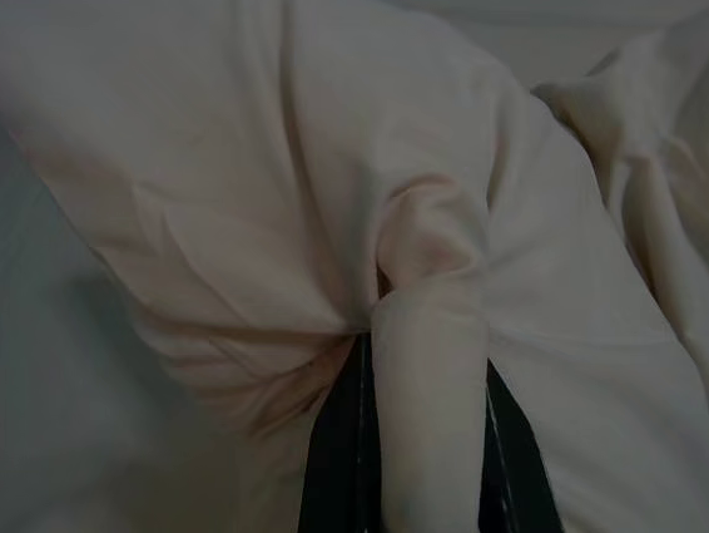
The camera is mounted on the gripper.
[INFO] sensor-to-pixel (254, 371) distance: 0.119 m
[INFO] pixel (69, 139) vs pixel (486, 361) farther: pixel (69, 139)
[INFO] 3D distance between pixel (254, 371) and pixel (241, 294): 0.021 m
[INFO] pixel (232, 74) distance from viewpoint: 0.118 m
